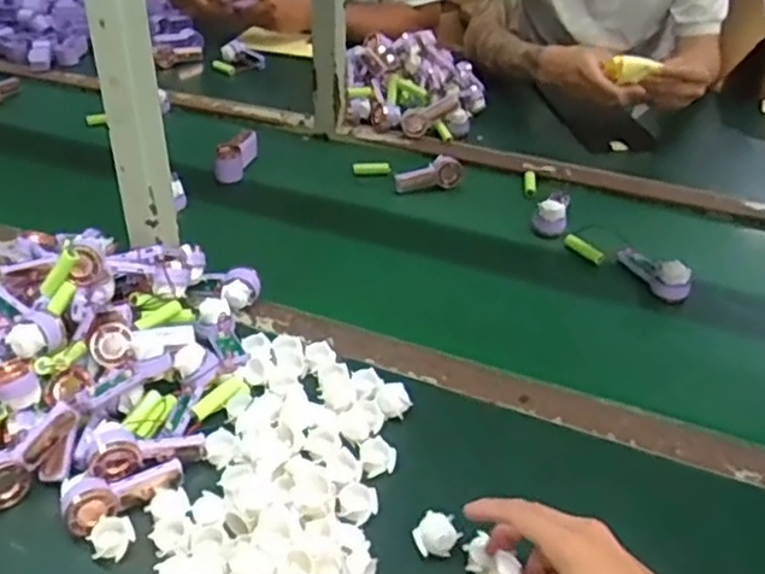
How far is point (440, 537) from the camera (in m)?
0.536
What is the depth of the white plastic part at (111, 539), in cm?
55.9
